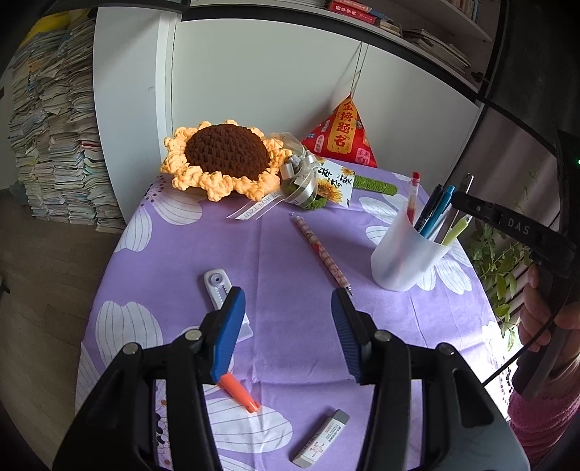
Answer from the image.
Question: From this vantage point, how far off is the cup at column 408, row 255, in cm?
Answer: ~21.5 cm

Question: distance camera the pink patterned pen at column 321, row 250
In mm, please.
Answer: ~272 mm

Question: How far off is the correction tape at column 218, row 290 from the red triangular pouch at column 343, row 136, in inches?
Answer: ~18.2 in

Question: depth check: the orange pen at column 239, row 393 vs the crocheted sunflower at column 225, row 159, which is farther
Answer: The crocheted sunflower

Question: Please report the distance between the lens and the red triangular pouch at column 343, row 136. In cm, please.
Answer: ~49.5 cm

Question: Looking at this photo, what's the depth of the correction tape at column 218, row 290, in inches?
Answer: ~7.9 in

